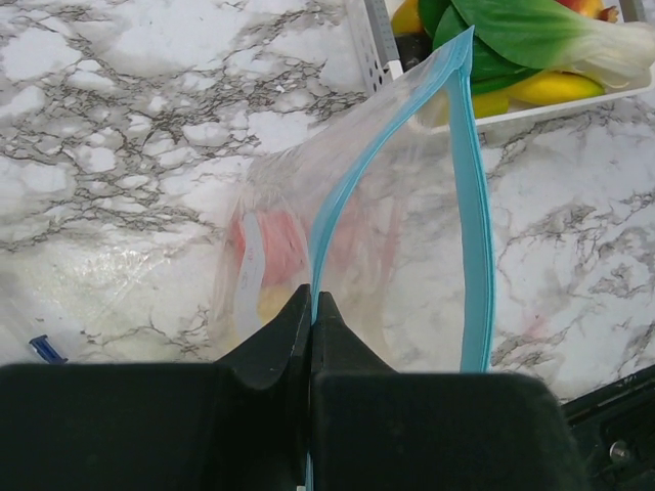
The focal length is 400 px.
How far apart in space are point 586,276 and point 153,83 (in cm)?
51.1

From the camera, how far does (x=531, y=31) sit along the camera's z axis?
33.6 centimetres

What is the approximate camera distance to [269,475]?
65mm

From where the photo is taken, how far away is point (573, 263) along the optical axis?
0.468m

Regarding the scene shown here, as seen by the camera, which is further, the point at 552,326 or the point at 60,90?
the point at 552,326

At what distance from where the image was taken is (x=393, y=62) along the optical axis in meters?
0.325

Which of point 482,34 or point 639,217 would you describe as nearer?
point 482,34

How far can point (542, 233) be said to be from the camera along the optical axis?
45.8 cm

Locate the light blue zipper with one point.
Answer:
(473,205)

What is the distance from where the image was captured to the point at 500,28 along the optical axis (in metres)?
0.329

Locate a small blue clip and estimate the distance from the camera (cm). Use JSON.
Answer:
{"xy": [47, 348], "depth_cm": 28.8}

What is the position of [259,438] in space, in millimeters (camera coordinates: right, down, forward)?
(-9, 25, 53)

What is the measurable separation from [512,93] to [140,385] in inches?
18.48

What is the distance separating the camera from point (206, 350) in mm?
354

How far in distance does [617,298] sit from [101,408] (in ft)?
1.921

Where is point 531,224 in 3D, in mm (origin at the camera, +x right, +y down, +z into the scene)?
(230, -29, 454)

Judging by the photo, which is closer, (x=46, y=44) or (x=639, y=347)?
(x=46, y=44)

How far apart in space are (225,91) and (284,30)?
0.284ft

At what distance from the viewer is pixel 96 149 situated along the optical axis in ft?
1.109
